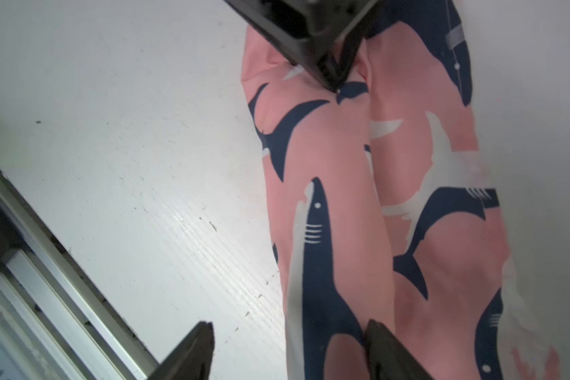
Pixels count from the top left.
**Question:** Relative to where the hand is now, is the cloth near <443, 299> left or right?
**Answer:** right

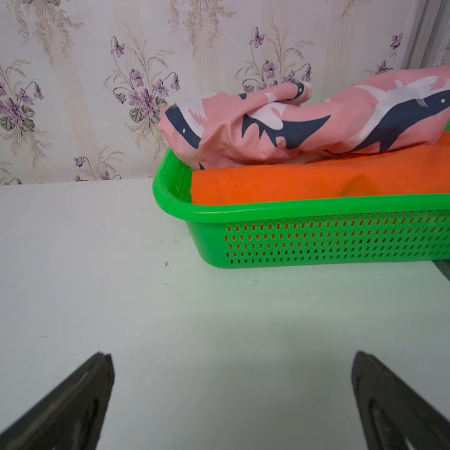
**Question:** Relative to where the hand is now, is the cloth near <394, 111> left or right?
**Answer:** right

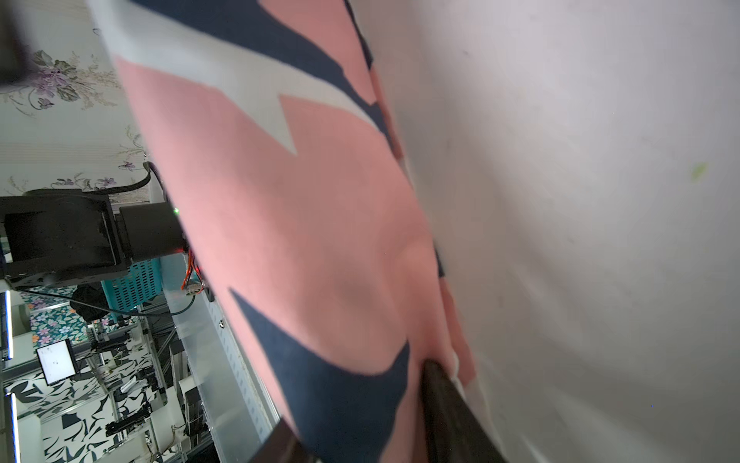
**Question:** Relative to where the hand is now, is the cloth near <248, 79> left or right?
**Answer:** left

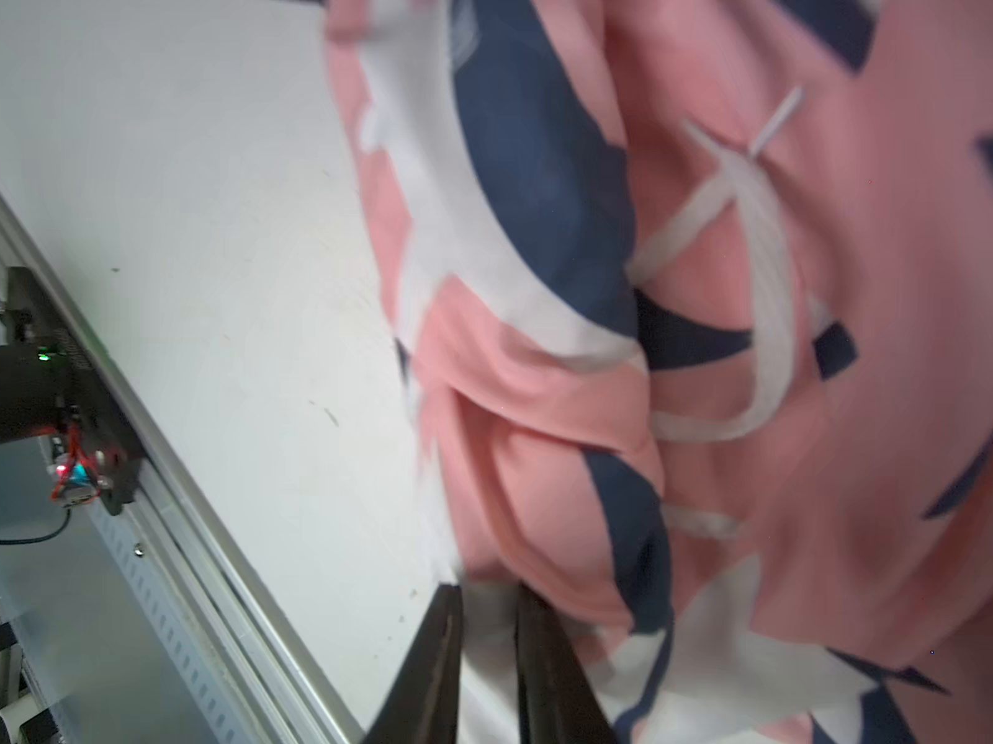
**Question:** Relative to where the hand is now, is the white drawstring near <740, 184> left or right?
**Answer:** right

